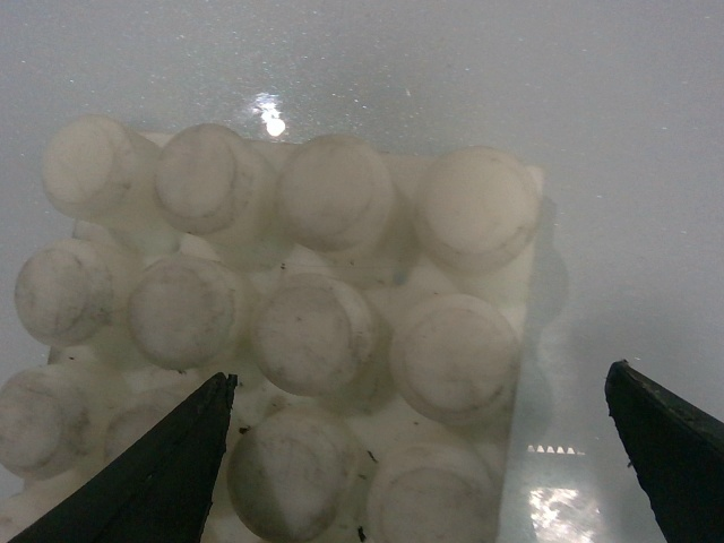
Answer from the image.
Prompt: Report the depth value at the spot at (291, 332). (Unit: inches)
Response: 3.7 inches

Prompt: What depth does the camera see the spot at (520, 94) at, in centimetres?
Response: 12.9 centimetres

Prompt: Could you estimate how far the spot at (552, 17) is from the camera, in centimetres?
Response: 12.9 centimetres

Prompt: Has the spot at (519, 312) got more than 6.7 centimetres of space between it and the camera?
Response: yes

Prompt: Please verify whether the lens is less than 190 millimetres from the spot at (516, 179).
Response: yes

